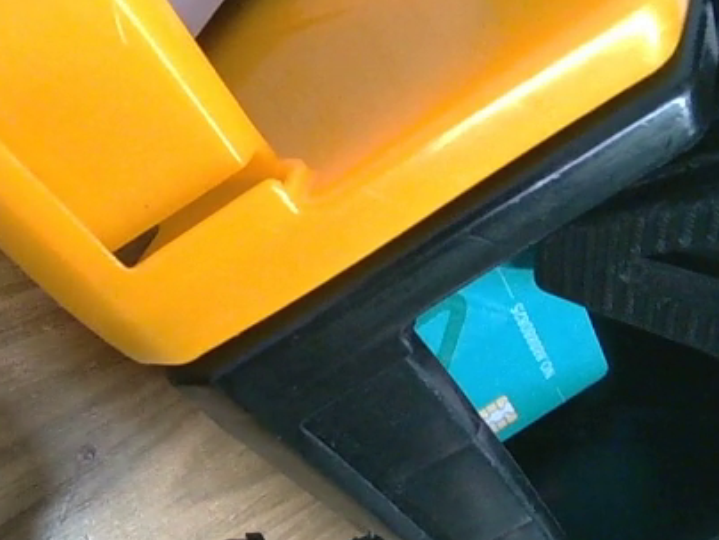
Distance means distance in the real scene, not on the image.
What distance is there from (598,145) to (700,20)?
19 mm

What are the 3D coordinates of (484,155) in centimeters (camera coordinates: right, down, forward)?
(1.2, -1.1, 7.0)

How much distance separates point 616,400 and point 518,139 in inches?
4.45

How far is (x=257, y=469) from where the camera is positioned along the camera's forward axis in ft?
0.437

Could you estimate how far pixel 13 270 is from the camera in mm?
96

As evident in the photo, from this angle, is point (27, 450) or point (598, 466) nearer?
point (27, 450)

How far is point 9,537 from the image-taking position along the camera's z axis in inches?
3.62

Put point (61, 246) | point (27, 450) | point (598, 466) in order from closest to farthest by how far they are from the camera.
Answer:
point (61, 246) < point (27, 450) < point (598, 466)

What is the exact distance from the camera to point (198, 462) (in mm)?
121

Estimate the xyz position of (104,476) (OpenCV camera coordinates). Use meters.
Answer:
(-0.040, 0.033, 0.105)

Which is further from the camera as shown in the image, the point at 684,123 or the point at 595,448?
the point at 595,448

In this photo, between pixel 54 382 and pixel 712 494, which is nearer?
pixel 54 382

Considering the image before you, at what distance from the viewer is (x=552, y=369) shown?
147 mm

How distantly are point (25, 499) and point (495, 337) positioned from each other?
8.8 cm

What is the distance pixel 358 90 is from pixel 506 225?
2.1 cm

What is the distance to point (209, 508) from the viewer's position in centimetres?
12.2

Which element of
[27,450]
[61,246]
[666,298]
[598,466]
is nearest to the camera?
[61,246]

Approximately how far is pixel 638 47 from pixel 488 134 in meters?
0.016

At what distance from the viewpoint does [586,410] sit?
6.53 inches

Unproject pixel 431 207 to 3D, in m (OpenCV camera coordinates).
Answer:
(0.007, -0.006, 0.071)

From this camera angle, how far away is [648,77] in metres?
0.071

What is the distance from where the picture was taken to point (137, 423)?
0.364 feet
